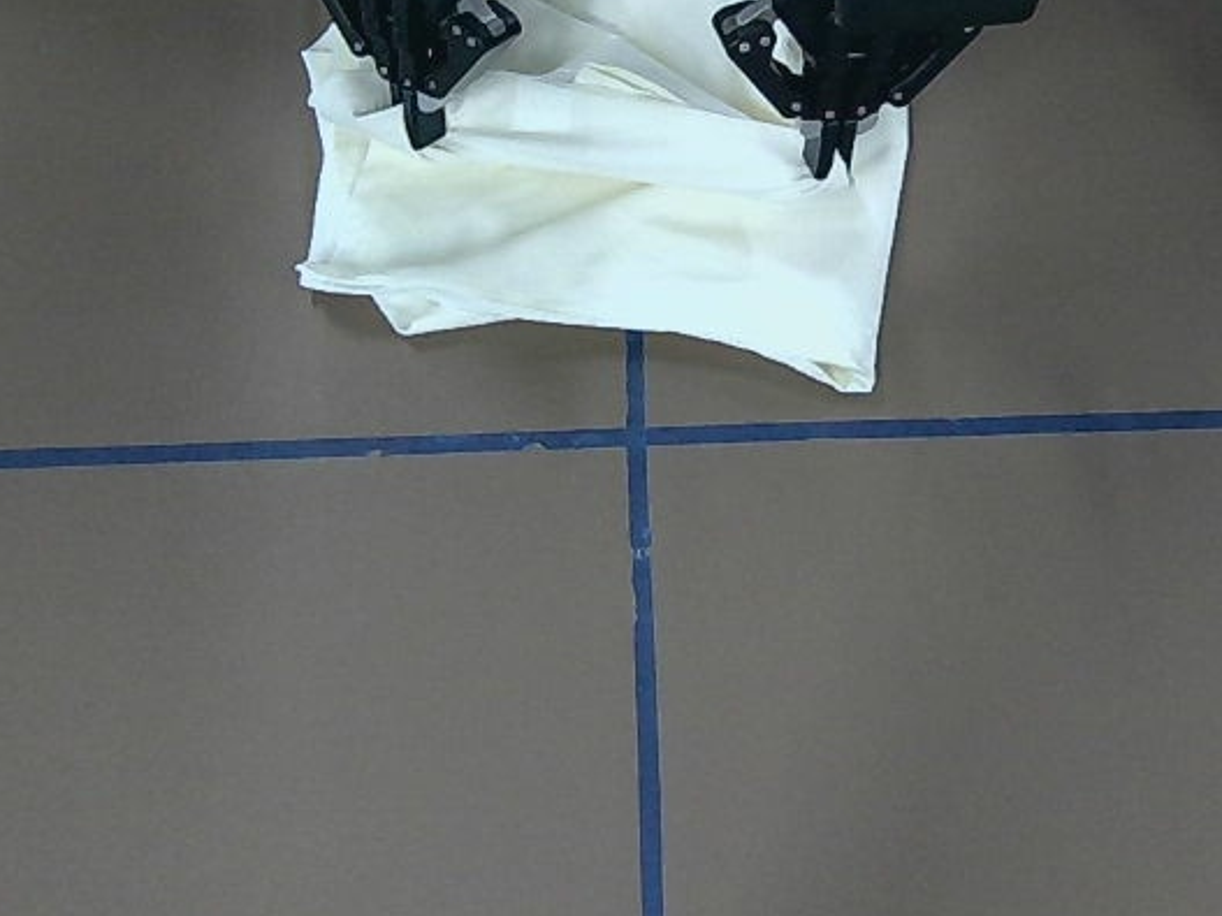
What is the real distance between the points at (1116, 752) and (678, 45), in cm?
43.1
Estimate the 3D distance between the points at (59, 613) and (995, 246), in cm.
51.7
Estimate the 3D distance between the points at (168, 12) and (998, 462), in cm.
53.5
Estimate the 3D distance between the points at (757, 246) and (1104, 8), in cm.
27.9
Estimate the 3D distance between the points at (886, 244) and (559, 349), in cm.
18.6
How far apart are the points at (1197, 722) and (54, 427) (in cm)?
59.2
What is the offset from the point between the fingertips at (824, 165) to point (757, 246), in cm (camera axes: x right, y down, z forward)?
-3.4, 4.1, 3.7
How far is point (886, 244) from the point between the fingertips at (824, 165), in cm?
9.1
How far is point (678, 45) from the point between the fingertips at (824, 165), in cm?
13.1
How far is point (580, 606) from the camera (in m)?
0.79
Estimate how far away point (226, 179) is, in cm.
88.1
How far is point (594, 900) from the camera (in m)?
0.74
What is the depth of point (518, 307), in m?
0.84
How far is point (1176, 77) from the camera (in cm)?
93.6
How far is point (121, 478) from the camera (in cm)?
81.3
